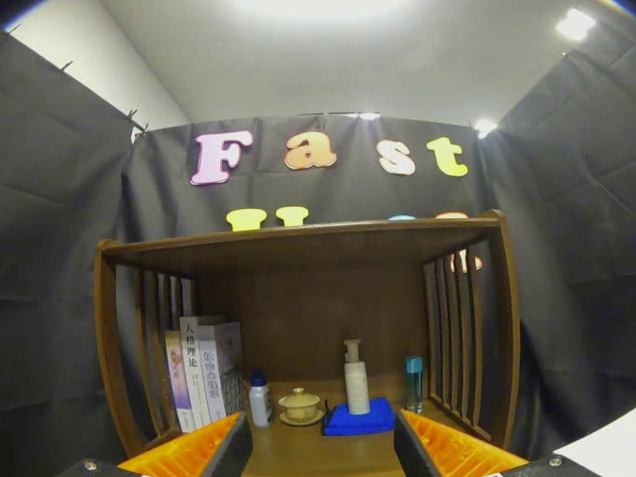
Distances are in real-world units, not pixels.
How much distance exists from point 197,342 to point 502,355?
49.1 centimetres

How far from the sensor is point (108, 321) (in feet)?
1.098

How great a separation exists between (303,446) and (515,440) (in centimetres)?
110.6

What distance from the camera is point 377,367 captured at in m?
0.621

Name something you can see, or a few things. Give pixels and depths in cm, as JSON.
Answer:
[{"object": "saucer", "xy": [302, 420], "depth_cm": 48.2}, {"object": "pump bottle", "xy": [356, 379], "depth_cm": 53.6}, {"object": "teal bottle", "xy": [414, 383], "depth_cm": 52.5}, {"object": "wooden cabinet", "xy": [308, 330], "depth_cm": 65.1}, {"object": "blue cloth", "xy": [360, 419], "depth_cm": 47.9}, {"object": "countertop", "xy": [313, 461], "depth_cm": 34.9}]

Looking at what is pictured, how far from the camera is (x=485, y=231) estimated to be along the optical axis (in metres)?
0.377

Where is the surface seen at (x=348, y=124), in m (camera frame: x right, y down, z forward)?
(0.150, -0.664, 1.440)

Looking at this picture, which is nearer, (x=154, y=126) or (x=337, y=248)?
(x=337, y=248)

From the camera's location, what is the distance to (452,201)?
129.9cm

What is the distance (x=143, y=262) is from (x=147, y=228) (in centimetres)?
77.1

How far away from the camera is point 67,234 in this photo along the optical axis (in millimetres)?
808

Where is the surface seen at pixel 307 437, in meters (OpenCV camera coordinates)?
(-0.020, 0.405, 0.441)

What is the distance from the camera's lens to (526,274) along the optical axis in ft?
3.474

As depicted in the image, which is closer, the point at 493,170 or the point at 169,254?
the point at 169,254

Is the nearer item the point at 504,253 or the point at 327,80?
the point at 504,253

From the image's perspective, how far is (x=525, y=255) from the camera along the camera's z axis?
108.8cm

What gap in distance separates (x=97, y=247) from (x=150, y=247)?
3.84 inches

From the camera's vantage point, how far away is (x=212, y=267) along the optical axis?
0.535 m
